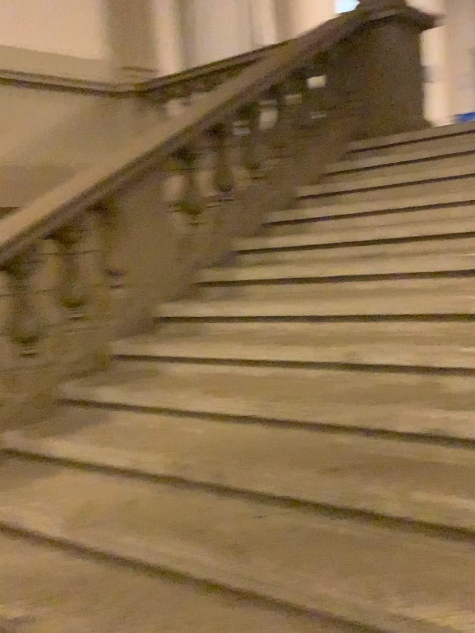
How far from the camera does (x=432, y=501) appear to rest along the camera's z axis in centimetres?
217

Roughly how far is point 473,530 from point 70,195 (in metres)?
2.53

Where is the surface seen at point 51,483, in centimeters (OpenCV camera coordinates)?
(-70, 63, 296)

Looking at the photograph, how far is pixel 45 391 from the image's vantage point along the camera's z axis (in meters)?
3.65

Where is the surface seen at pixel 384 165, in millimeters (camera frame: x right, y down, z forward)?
(893, -915, 4776)

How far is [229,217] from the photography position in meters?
4.77

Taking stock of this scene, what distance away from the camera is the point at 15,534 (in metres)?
2.76

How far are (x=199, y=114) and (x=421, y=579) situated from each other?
331cm

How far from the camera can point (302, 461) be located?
259 centimetres

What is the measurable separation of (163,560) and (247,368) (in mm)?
1114

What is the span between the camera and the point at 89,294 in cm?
399

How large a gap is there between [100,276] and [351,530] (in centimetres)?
225

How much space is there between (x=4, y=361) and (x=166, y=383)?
0.82 m

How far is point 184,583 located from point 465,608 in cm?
83

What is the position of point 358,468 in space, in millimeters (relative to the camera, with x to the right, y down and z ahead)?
(381, 479, 2458)

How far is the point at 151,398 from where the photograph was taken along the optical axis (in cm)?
329

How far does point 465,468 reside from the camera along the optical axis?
2.29 metres

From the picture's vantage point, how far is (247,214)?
476 cm
